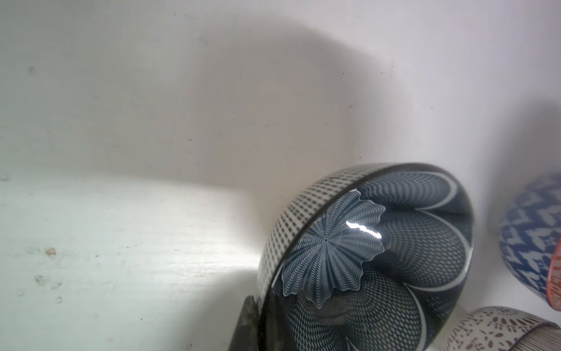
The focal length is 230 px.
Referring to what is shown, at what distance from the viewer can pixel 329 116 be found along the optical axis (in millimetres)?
143

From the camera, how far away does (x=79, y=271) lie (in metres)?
0.110

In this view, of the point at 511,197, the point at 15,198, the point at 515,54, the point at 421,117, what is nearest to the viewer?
the point at 15,198

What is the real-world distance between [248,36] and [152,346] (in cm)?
17.6

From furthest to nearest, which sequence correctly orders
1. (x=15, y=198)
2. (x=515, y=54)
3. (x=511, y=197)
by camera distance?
(x=511, y=197), (x=515, y=54), (x=15, y=198)

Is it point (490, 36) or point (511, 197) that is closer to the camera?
point (490, 36)

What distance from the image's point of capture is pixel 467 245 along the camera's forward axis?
12.5cm

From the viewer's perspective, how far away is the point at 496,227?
0.792ft

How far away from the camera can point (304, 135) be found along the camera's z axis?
14.0cm

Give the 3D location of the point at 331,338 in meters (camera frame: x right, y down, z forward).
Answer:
(0.029, 0.087, 0.133)

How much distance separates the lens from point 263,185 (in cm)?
13.7

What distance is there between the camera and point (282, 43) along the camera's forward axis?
123 millimetres

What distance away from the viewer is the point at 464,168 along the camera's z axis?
0.660 feet

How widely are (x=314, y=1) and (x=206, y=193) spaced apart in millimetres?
113

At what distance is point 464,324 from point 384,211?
17.4 cm

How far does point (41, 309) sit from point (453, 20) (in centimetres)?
29.0

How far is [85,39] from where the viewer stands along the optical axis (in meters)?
0.092

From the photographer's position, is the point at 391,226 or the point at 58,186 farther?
the point at 391,226

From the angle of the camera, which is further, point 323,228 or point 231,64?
point 323,228

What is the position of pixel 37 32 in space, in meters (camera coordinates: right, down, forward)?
(-0.098, -0.054, 0.086)

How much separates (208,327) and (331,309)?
8.0 centimetres

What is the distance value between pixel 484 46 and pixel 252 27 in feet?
0.575

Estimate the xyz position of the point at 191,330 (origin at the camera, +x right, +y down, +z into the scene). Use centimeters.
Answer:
(-5.7, 9.2, 14.3)
